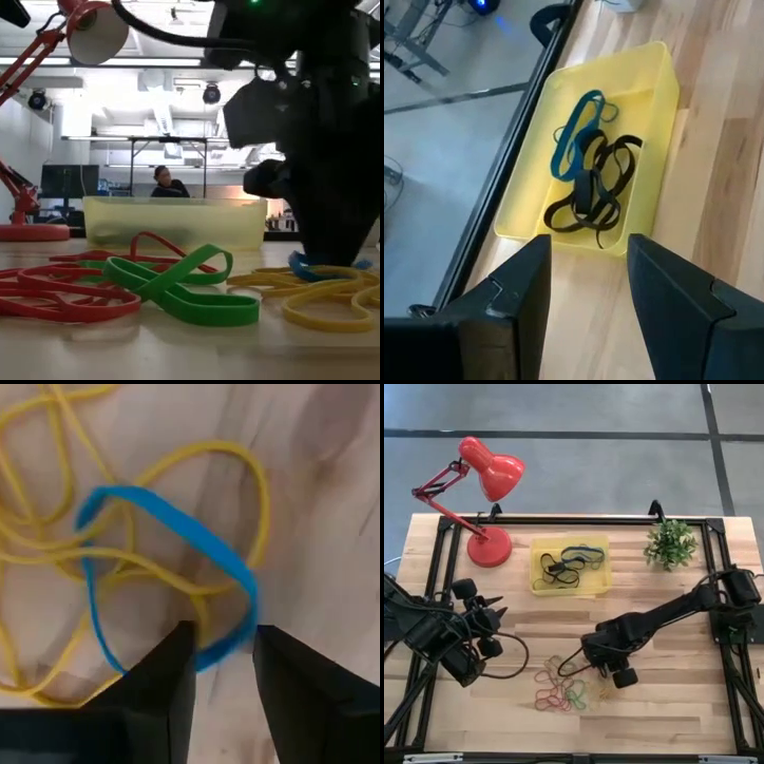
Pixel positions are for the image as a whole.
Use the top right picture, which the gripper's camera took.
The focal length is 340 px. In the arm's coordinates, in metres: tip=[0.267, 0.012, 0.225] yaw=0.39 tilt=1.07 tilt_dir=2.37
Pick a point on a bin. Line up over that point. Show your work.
Bin: at (641, 100)
Going straight down, the gripper lands at: (756, 352)
Gap right in the picture ≈ -0.053 m
Gap up in the picture ≈ 0.316 m
Picture right, in the arm's axes = (cos(yaw), sin(yaw)) = (cos(0.39), sin(0.39)) = (0.925, 0.380)
Picture up, in the arm's axes = (-sin(yaw), cos(yaw)) = (-0.380, 0.925)
Move = gap right · picture right + gap up · picture up = -0.053 · (0.925, 0.380) + 0.316 · (-0.380, 0.925) = (-0.169, 0.272) m
Target = tip + move = (0.267, 0.012) + (-0.169, 0.272) = (0.098, 0.284) m
Distance to move = √((-0.169)² + 0.272²) = 0.320 m
Lined up before the move (within 0.02 m)? 0.320 ≥ 0.02, so no
